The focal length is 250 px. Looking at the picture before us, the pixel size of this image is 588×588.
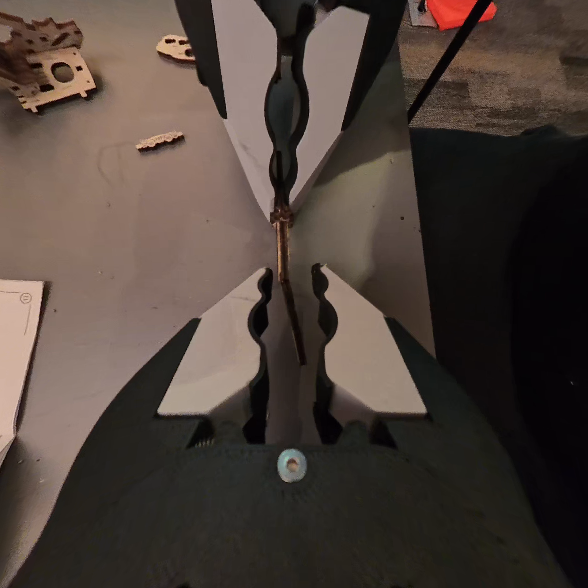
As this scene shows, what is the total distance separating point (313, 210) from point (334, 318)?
0.110 metres

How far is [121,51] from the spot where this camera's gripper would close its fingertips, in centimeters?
21.3

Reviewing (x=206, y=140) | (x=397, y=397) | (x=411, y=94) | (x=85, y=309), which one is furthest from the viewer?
(x=411, y=94)

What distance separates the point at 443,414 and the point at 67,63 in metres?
0.288

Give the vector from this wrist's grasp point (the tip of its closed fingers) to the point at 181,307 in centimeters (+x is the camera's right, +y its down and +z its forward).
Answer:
(-7.3, 2.4, 0.8)

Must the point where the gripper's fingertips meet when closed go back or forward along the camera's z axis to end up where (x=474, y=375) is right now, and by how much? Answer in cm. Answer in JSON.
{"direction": "forward", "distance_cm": 1.9}

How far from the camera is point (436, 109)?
1.055m

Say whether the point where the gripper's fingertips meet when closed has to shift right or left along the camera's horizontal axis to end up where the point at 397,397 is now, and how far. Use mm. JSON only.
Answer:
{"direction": "right", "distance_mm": 27}

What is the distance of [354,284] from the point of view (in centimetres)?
17.4

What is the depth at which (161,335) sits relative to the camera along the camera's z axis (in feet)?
0.512

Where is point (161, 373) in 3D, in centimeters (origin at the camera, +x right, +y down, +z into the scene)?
(-3.9, 2.3, 7.2)

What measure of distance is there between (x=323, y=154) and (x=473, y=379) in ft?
0.578

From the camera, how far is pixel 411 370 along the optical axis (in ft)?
0.240

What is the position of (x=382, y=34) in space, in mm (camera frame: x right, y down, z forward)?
(38, -110, 104)

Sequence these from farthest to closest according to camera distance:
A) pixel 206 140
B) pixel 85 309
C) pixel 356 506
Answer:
pixel 206 140 → pixel 85 309 → pixel 356 506

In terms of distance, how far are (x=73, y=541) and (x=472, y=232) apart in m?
0.246

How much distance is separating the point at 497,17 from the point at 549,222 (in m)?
1.802

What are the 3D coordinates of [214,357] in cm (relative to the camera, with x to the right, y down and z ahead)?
(-2.5, 2.0, 7.8)

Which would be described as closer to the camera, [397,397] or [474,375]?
[397,397]

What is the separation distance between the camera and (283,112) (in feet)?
0.624

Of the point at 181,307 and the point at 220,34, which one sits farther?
the point at 181,307

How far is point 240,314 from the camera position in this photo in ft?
0.313

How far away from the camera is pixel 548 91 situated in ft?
3.732

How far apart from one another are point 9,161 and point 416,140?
30.9 centimetres

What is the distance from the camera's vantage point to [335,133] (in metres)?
0.127

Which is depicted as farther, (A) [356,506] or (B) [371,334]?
(B) [371,334]

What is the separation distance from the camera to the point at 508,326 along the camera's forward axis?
0.585 ft
